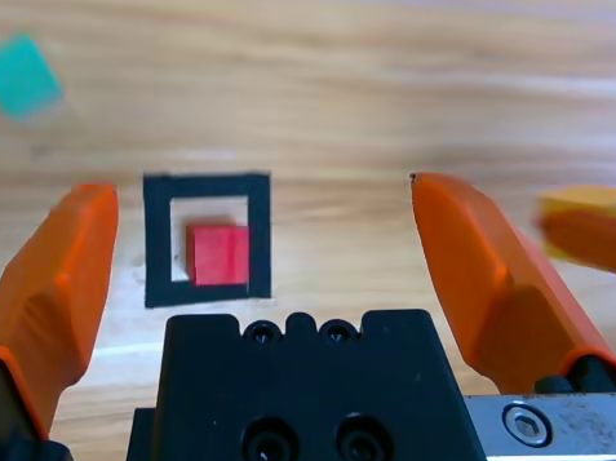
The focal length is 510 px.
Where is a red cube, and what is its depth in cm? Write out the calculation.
Pixel: (217, 247)
Edges: (187, 255), (248, 255)
Apparent size = 248 - 187 = 61 px
True size ≈ 4.5 cm
Depth = focal length * true size / apparent size = 510 * 4.5 / 61 = 37.6 cm
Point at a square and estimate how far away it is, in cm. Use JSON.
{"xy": [22, 85], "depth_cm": 33.7}
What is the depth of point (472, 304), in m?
0.106
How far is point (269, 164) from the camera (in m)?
0.417
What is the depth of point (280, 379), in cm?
7.1
